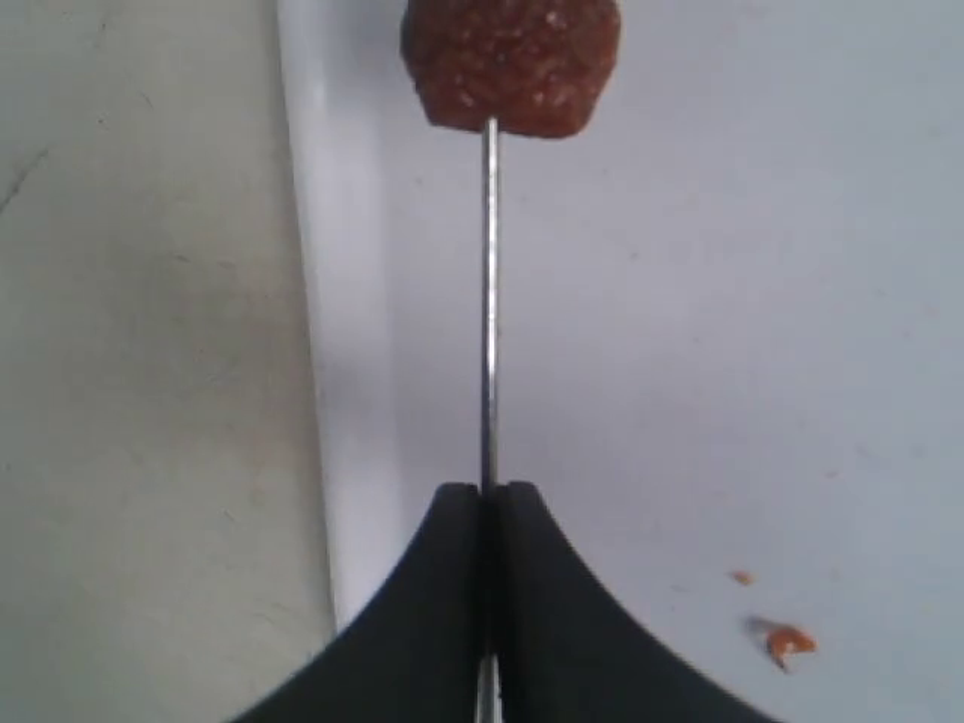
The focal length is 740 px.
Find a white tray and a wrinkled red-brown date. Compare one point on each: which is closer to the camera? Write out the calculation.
White tray: at (734, 368), depth ≈ 13.0 cm
Wrinkled red-brown date: at (527, 64), depth ≈ 9.8 cm
Depths: 9.8 < 13.0
Closer: wrinkled red-brown date
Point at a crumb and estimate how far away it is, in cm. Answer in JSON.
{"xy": [785, 640], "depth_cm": 13.9}
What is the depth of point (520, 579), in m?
0.09
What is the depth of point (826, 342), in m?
0.12
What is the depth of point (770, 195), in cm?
12.0
